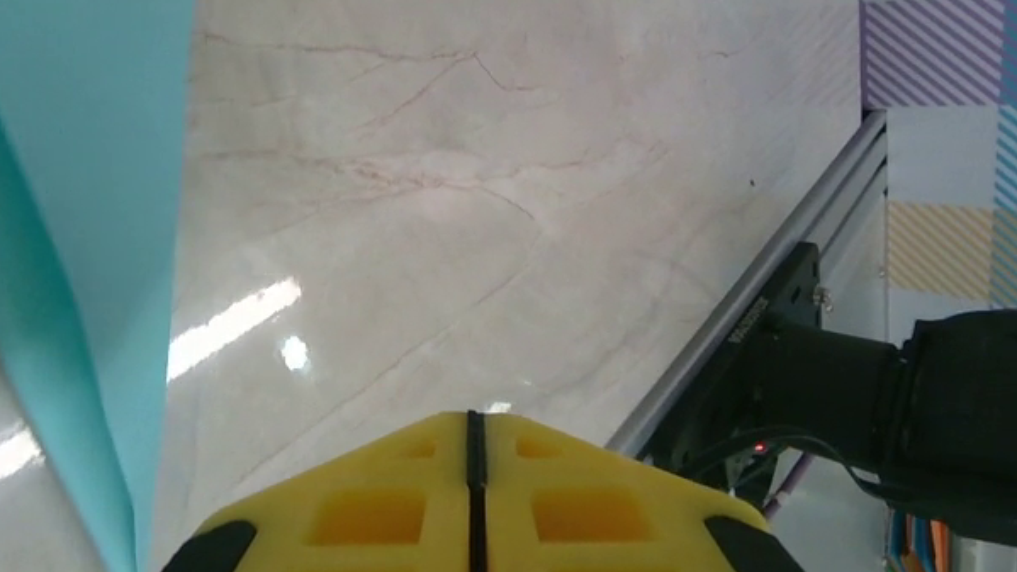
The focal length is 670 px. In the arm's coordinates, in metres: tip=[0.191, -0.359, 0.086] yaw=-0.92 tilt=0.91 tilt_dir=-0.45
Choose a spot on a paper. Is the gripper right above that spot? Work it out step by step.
Paper: at (75, 126)
Going straight down, the gripper lands at: (223, 347)
Offset right in the image ≈ -0.026 m
Offset up in the image ≈ 0.046 m
Image right, in the arm's axes = (cos(yaw), sin(yaw)) = (cos(-0.92), sin(-0.92)) = (0.606, -0.796)
Image up, in the arm's axes = (-sin(yaw), cos(yaw)) = (0.796, 0.606)
Move = offset right × image right + offset up × image up = -0.026 × (0.606, -0.796) + 0.046 × (0.796, 0.606) = (0.021, 0.049) m
New position = tip + move = (0.191, -0.359) + (0.021, 0.049) = (0.212, -0.310) m
Length of the move = √(0.021² + 0.049²) = 0.053 m
Lined up (within 0.02 m)? 0.053 ≥ 0.02, so no
